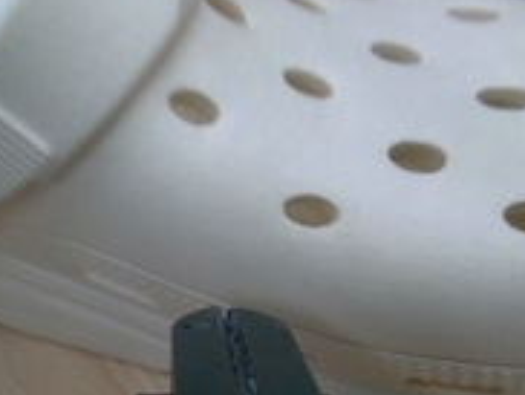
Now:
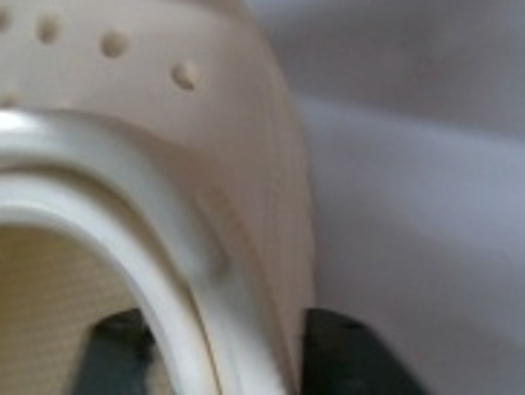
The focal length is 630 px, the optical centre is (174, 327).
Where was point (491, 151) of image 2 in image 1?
out of view
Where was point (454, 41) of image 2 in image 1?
out of view
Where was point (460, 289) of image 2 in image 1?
out of view
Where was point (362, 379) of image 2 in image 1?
on the gripper
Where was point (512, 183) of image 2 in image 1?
out of view
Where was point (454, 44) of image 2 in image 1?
out of view
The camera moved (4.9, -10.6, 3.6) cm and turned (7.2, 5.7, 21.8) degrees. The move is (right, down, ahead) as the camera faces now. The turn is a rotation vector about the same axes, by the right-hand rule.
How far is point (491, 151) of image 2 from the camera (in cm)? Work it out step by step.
Match in image 1: out of view, so can't triangulate
Depth ≈ 18.0 cm
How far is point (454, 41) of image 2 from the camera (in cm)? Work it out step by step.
Match in image 1: out of view, so can't triangulate
Depth ≈ 20.4 cm
